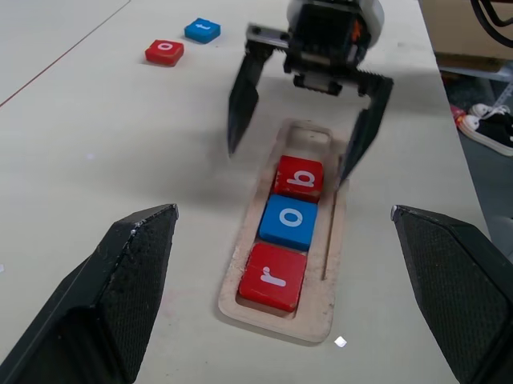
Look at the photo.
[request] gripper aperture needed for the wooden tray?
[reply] 62 millimetres
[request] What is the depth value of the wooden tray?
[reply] 161 millimetres
